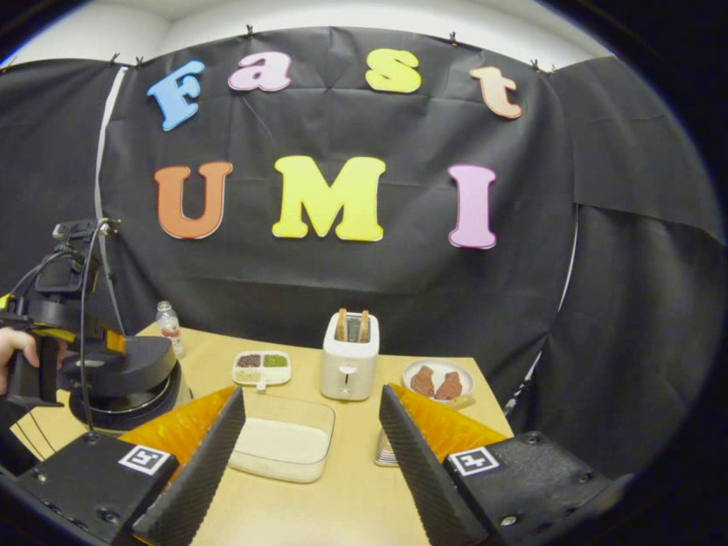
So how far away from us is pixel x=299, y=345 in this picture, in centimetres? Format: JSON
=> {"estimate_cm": 92.7}
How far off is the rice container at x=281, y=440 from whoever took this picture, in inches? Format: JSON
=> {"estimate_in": 16.8}
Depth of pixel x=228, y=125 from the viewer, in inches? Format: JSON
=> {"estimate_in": 29.7}
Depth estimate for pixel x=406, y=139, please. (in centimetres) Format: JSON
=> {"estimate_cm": 82.7}
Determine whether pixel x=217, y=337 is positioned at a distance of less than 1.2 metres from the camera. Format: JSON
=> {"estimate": true}
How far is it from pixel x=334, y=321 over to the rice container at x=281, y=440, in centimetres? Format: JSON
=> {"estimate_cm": 35.7}
